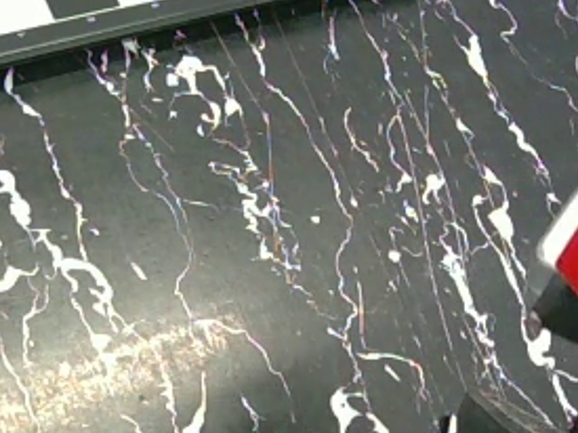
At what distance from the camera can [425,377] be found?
1.417 feet

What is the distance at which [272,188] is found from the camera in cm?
43.5

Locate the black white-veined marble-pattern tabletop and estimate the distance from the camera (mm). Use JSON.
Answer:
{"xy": [263, 282], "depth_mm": 412}

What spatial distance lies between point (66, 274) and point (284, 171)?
132 millimetres

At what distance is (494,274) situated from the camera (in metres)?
0.48

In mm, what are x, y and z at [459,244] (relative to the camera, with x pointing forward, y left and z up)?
(473, -95, -17)

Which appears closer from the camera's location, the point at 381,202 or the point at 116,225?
the point at 116,225

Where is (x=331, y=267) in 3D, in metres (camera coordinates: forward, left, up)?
(0.432, -0.021, -0.027)

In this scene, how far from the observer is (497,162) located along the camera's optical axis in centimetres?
50.8

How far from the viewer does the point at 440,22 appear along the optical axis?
0.53m

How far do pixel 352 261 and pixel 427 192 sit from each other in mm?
70

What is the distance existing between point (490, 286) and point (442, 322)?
4.2 centimetres

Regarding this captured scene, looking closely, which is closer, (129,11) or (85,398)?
(85,398)

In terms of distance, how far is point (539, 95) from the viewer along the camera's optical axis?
1.785 ft

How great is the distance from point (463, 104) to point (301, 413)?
22.3 cm

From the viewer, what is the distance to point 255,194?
43.0 centimetres

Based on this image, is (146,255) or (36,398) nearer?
(36,398)

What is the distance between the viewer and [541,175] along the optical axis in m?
0.52
